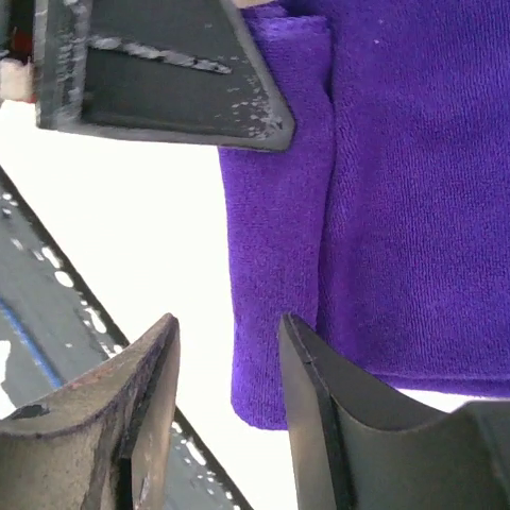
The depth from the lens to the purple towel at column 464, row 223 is 153 mm.
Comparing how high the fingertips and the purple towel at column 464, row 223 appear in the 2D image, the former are lower.
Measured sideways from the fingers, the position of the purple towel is 78 mm to the right.
